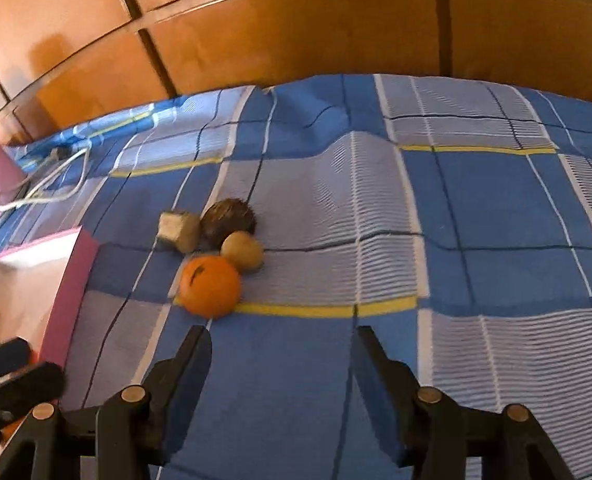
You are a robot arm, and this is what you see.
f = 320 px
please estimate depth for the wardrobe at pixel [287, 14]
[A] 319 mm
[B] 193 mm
[A]
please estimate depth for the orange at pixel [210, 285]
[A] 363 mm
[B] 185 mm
[B]
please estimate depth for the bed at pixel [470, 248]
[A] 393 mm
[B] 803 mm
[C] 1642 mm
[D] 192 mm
[D]
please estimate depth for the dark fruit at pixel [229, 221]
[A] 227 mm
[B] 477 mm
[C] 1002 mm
[A]
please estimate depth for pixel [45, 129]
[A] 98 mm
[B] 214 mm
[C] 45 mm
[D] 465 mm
[D]
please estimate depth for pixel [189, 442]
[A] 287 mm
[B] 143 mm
[B]
